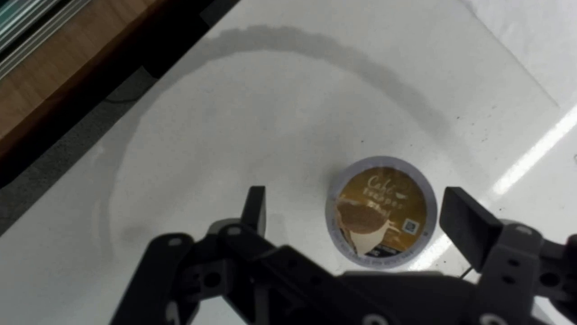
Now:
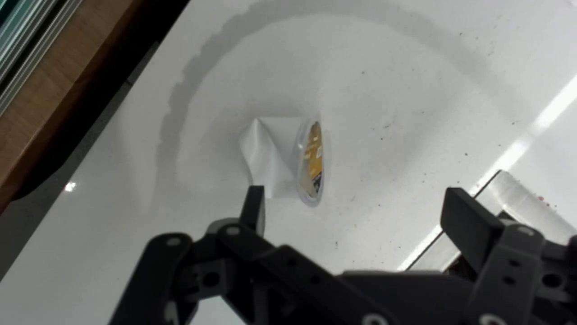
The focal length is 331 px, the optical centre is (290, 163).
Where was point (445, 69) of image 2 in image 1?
[439, 150]
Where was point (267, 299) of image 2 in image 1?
on the gripper
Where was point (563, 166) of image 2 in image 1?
hidden
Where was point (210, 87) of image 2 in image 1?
[201, 134]
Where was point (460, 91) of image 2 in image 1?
[452, 173]
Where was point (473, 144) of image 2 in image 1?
hidden
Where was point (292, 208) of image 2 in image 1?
hidden
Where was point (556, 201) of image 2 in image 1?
hidden
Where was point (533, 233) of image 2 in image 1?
on the gripper
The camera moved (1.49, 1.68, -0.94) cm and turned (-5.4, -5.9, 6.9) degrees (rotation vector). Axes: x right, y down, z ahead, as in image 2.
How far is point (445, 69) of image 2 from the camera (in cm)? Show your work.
In image 1: (439, 150)
Lens distortion: small
Corrected for the turn = (439, 150) rotated by (5.4, 5.9, -6.9) degrees = (479, 96)
Disparity in x = 479 − 445 = 34 px
Pixels from centre = 479 − 290 = 189 px
Depth = (focal length × move right − pixels from centre × move ahead) ÷ disparity = (331 × 1.49 − 189 × (-0.94)) ÷ 34 = (493.19 − (-177.66)) ÷ 34 = 670.85 ÷ 34 = 19.7 cm
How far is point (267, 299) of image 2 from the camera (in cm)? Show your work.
In image 1: it moves with the camera, so can't triangulate
Depth ≈ 9.8 cm
